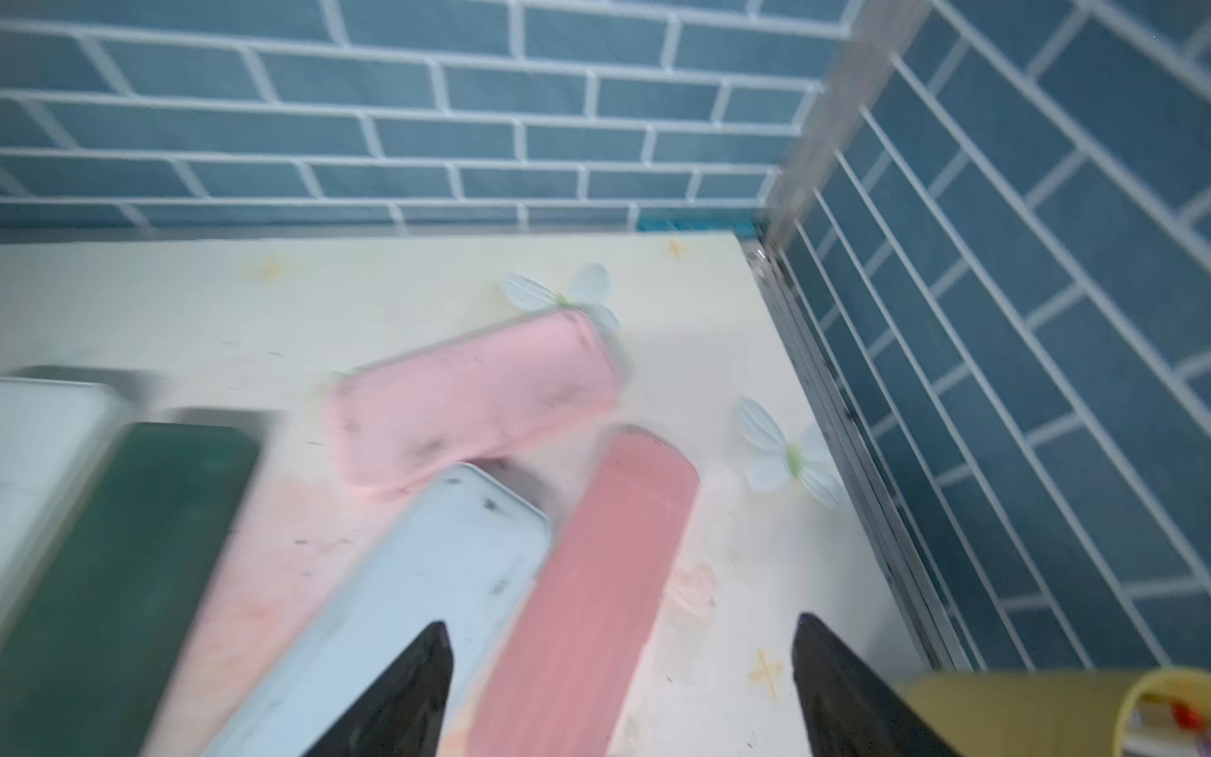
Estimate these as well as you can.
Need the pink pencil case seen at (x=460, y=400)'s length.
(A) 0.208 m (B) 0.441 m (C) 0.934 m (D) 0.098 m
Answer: (A)
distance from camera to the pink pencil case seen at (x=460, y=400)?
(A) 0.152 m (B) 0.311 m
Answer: (B)
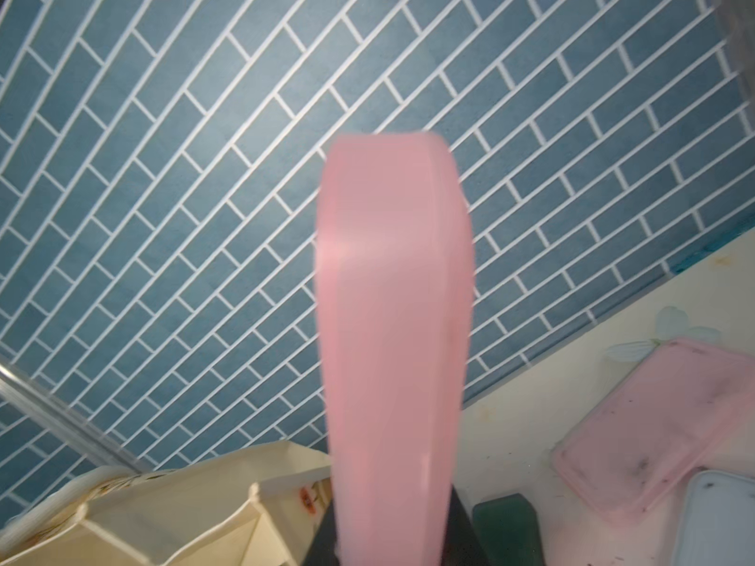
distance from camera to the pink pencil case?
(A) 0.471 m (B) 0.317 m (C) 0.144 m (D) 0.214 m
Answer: (B)
